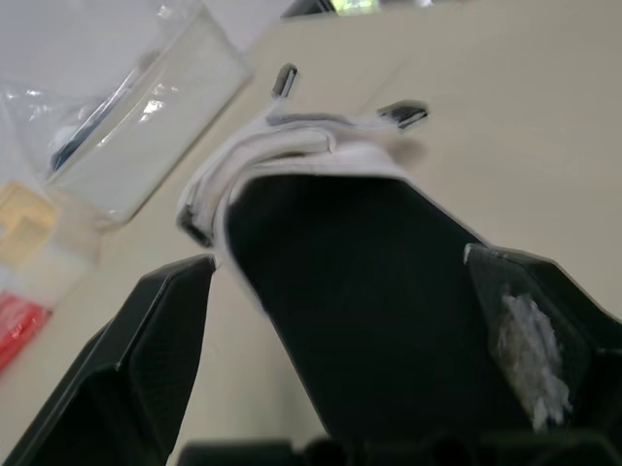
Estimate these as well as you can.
Q: Say the depth of point (27, 252). Give it in cm. Answer in JSON.
A: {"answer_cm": 41.3}
Q: Find the distance between point (108, 331) and the camera. Give it in cm. Answer in JSON.
A: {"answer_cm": 6.4}
Q: Which one is more in the foreground, point (419, 206) or point (509, 347)? Answer in JSON.
A: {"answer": "point (509, 347)"}
Q: Figure out the depth difference between point (270, 316) and the closer point (144, 309)
Give it in cm. Answer in JSON.
A: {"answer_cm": 6.6}
